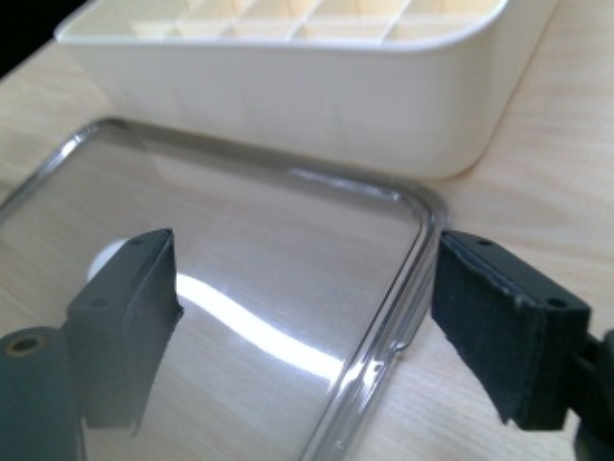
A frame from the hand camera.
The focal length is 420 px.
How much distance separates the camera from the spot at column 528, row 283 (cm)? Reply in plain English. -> From the viewpoint of this photo, the spot at column 528, row 283 is 7.7 cm away.
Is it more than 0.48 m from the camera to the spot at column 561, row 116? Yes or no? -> No.
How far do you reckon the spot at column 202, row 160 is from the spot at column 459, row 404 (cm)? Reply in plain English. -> The distance from the spot at column 202, row 160 to the spot at column 459, row 404 is 19.9 cm.
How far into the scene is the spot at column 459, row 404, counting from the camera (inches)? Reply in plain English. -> Along the camera's viewing axis, the spot at column 459, row 404 is 5.7 in out.
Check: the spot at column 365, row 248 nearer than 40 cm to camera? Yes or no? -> Yes.
